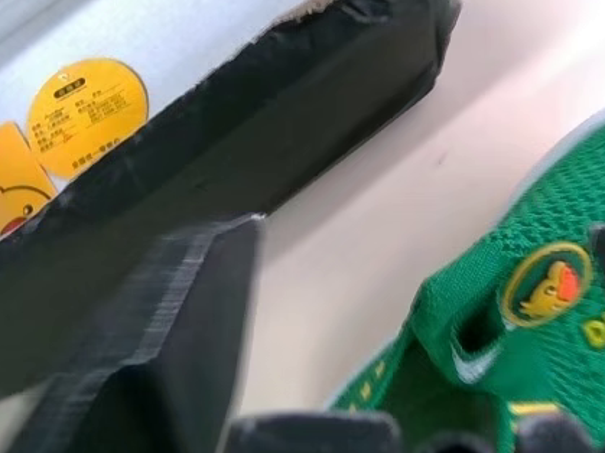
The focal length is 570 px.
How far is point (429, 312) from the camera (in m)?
0.137
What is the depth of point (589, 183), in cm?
15.1
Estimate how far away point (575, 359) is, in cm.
14.1
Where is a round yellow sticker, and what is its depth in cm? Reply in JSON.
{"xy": [93, 103], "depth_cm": 21.7}
